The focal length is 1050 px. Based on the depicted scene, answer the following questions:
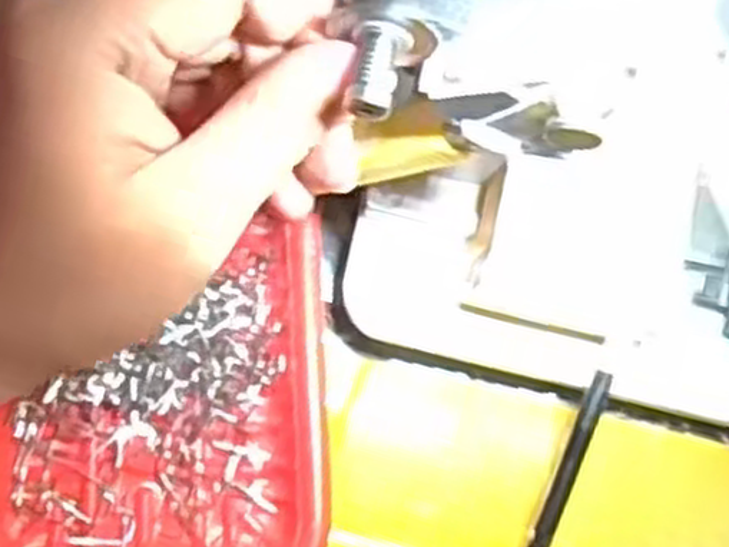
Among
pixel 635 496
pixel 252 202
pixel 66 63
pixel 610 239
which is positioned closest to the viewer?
pixel 66 63

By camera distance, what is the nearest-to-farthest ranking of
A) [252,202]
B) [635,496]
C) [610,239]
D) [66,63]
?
[66,63]
[252,202]
[610,239]
[635,496]

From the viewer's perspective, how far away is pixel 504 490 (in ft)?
1.090

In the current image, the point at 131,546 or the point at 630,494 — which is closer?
the point at 131,546

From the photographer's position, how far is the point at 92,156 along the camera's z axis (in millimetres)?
209

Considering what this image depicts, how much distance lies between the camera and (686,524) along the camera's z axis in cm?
33.8

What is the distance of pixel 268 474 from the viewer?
0.318m

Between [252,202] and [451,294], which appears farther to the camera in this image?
[451,294]

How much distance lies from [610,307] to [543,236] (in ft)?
0.090

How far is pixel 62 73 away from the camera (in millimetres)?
203

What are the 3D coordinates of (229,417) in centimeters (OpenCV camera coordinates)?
(-4.1, 4.3, 32.0)

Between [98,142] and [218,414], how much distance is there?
131mm

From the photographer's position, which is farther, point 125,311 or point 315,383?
point 315,383

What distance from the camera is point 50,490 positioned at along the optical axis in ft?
1.008

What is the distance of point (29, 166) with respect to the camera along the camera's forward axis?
0.206m

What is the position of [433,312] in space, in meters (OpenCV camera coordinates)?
(0.020, 0.011, 0.326)

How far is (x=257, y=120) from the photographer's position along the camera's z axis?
8.98 inches

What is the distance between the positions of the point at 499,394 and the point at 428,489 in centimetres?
3.6

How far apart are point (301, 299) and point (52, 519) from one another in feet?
0.320

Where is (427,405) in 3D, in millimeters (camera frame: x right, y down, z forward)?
(18, 40, 333)

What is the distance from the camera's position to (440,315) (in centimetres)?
32.7

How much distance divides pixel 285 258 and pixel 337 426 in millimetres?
53

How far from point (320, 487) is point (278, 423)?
2.4 cm
